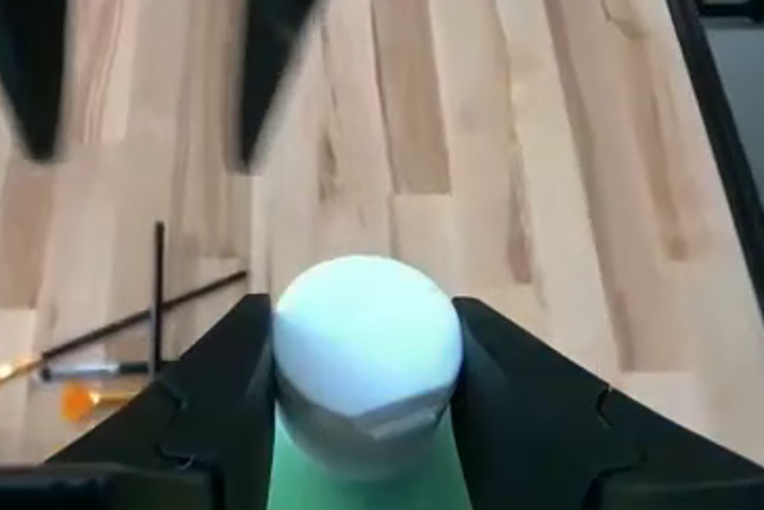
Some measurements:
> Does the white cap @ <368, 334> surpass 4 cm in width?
No.
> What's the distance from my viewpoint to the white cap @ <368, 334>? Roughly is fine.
9 cm.
